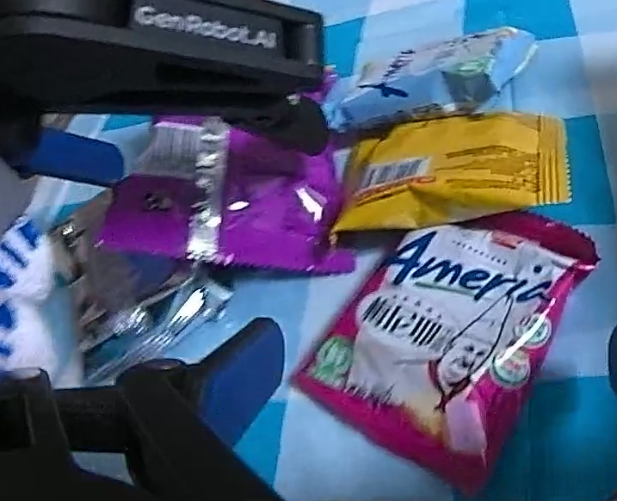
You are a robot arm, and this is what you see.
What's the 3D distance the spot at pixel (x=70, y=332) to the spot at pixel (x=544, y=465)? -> 20.1 cm
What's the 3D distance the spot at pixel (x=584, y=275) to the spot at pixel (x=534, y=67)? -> 12.0 cm
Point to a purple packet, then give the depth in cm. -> (x=248, y=213), 22.9 cm
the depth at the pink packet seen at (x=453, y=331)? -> 18.0 cm
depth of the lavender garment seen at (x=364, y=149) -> Can't see any lavender garment
